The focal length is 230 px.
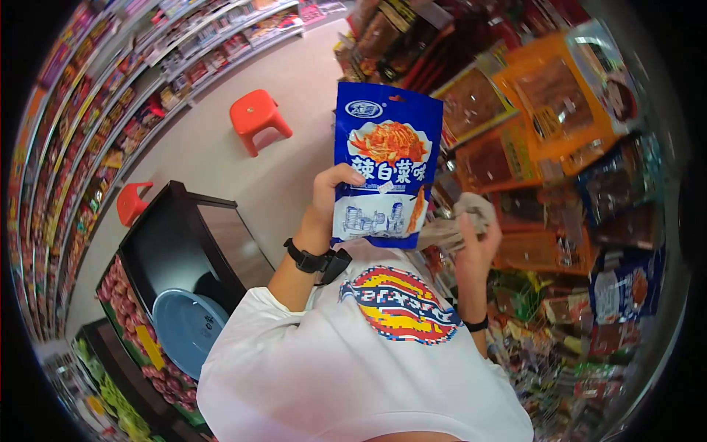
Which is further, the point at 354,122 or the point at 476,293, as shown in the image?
the point at 476,293

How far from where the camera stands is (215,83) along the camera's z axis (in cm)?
146.4

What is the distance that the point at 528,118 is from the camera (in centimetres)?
24.7

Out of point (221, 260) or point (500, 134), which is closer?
point (500, 134)

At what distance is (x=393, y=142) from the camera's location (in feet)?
0.945

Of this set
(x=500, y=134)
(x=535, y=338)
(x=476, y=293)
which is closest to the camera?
(x=476, y=293)

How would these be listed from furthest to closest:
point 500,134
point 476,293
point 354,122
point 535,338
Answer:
point 535,338, point 500,134, point 476,293, point 354,122

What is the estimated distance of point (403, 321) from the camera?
0.289 m

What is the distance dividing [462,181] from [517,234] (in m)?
0.266

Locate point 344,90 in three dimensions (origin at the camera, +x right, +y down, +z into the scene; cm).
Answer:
(-1.1, -16.7, 26.4)

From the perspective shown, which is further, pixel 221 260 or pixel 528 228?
pixel 221 260

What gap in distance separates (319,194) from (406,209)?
13.4cm

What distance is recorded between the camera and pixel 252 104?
1231mm

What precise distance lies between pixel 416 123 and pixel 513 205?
1.638 feet

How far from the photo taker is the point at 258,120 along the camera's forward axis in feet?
4.126

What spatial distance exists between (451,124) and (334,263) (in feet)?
1.680

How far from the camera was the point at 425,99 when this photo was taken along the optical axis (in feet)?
0.931

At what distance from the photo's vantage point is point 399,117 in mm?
282

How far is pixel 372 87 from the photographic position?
265 millimetres

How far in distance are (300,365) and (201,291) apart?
2.965 feet

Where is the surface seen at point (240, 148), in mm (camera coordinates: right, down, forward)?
(-891, -548, 1589)

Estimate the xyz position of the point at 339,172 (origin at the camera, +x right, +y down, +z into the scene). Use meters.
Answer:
(-0.015, -0.056, 0.280)

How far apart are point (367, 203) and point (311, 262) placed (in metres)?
0.138
